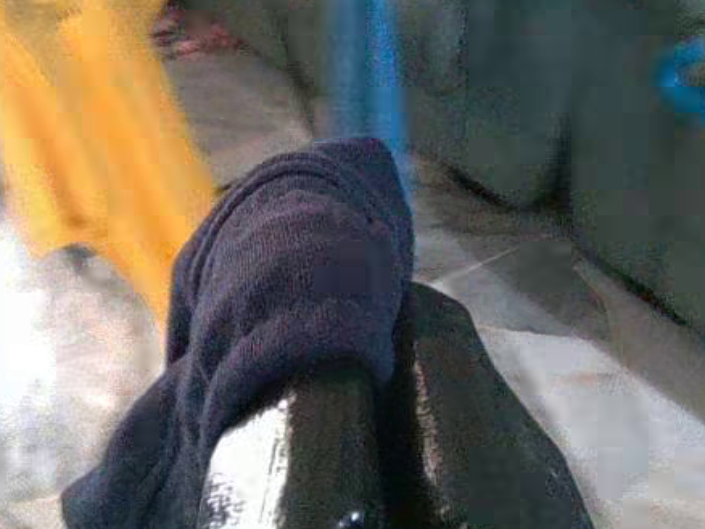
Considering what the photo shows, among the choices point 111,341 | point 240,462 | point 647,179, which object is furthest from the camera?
point 111,341

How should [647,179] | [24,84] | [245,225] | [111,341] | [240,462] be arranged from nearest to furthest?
[240,462] → [245,225] → [24,84] → [647,179] → [111,341]

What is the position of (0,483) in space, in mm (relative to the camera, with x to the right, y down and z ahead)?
(-505, 315, 907)

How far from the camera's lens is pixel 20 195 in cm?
57.2

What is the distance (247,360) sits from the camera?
64 millimetres

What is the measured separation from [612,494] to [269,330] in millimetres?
887

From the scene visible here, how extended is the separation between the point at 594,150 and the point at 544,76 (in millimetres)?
127

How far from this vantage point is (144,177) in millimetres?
743

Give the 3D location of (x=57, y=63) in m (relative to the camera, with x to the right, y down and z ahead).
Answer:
(-0.285, -0.194, 0.614)

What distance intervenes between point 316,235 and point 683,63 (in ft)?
2.65

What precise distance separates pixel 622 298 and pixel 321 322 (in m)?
1.07

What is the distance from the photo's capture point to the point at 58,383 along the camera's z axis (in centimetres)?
102.1

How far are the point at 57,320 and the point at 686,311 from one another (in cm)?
99.9

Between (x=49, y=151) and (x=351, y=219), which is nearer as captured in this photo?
(x=351, y=219)

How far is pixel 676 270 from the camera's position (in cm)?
89.4

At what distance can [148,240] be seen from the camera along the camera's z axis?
0.77m

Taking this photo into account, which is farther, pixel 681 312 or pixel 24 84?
pixel 681 312

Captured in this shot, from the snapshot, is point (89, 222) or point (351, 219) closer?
point (351, 219)

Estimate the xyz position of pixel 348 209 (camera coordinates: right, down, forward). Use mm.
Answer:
(-1, -7, 83)

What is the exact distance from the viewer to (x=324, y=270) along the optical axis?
70mm

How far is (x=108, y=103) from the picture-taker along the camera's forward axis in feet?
2.24

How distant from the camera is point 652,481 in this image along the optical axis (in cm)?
84.5

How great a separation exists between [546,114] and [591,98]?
8.4cm
